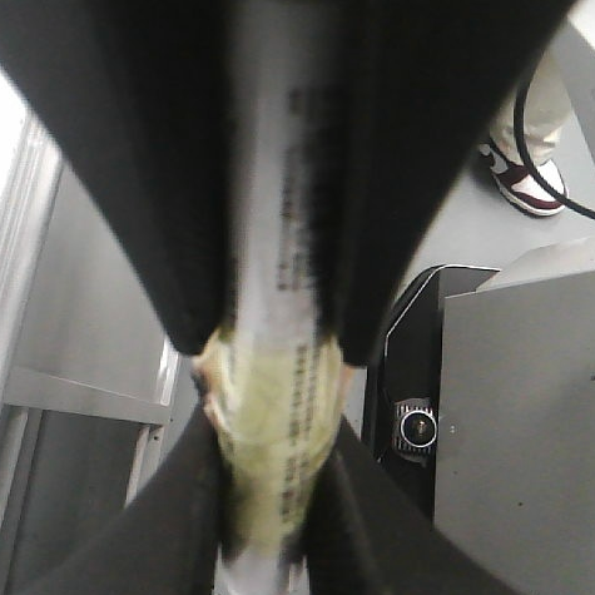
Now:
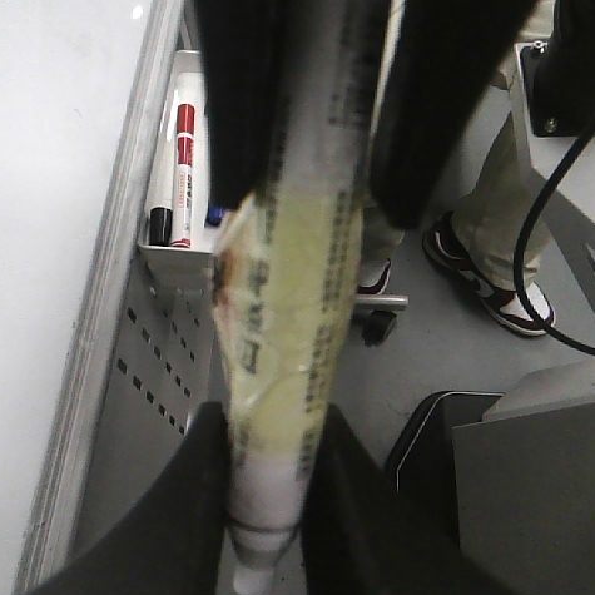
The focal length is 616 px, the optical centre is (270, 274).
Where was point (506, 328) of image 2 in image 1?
[515, 207]
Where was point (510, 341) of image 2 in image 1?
[517, 219]
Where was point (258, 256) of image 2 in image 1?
moved
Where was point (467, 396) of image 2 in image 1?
[465, 269]
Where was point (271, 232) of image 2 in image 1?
moved
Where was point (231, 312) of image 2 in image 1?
moved
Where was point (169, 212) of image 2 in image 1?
hidden
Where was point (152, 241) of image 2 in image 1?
hidden
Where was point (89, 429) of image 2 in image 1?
[39, 233]
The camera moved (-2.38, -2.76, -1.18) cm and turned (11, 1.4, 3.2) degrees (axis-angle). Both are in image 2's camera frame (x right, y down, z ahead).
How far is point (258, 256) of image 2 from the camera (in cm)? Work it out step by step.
In image 1: it moved, so can't triangulate
Estimated depth ~ 8.7 cm
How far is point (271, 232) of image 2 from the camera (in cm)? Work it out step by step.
In image 1: it moved, so can't triangulate
Estimated depth ~ 8.5 cm
